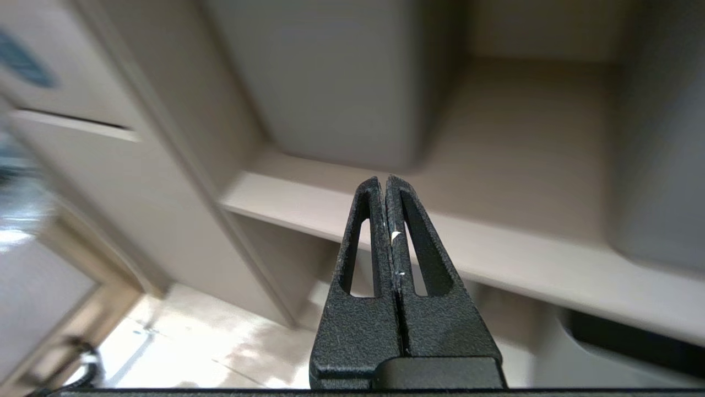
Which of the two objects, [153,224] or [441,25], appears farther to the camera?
[153,224]

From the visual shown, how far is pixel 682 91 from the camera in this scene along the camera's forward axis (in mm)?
217

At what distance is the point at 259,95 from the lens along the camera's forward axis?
0.436m

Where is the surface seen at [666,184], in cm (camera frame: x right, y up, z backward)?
(23.9, 0.9, -25.8)

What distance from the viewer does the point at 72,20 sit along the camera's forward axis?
304 mm

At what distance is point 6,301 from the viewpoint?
70.0 centimetres

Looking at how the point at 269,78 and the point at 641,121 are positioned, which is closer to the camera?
the point at 641,121

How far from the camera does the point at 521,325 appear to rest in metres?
0.693

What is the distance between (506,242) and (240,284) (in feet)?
1.711

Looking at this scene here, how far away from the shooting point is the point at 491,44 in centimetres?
61.3

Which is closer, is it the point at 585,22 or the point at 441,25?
the point at 441,25

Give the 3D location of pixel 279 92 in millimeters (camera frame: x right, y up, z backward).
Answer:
(-86, 125, -419)

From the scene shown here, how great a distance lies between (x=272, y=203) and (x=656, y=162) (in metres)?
0.407

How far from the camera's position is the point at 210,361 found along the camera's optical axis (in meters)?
0.796

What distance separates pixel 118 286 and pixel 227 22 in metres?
0.836

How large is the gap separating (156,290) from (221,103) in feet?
2.233

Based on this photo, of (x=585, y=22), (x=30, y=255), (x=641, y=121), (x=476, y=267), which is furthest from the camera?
(x=30, y=255)

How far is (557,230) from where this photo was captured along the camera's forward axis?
1.251 feet

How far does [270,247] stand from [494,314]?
0.479 metres

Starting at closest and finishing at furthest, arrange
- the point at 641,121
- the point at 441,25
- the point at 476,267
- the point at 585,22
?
1. the point at 641,121
2. the point at 476,267
3. the point at 441,25
4. the point at 585,22

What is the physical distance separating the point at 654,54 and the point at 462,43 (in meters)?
0.332

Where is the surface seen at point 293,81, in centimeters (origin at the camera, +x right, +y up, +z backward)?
(-6.6, 13.2, -39.6)

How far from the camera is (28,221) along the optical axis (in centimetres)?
66.9
